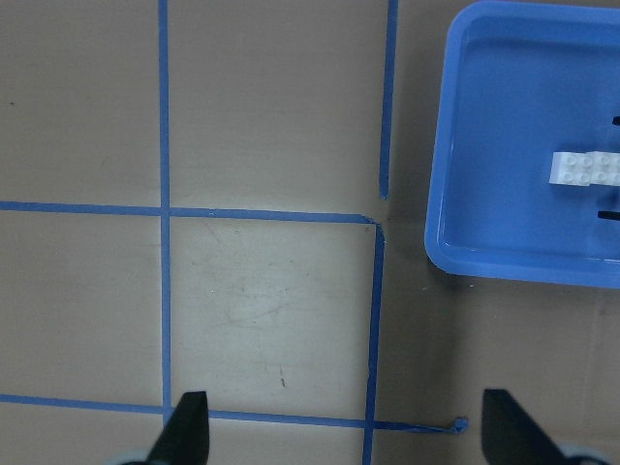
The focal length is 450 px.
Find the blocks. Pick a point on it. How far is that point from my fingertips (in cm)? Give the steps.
Where the fingertips would meet: at (347, 395), depth ~ 16.0 cm
Blocks: at (586, 169), depth ~ 45.1 cm
Forward = object depth - fingertip depth = 45.1 - 16.0 = 29.1 cm
Right of the fingertips ~ 26.3 cm
Down from the fingertips ~ -12.3 cm
Total distance = sqrt(forward**2 + right**2 + down**2) = sqrt(29.1**2 + 26.3**2 + (-12.3)**2) = 41.1 cm
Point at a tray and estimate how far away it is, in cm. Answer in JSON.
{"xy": [505, 145], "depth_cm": 47.2}
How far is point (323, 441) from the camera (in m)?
0.532
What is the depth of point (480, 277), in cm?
49.4
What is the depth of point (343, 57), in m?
0.471
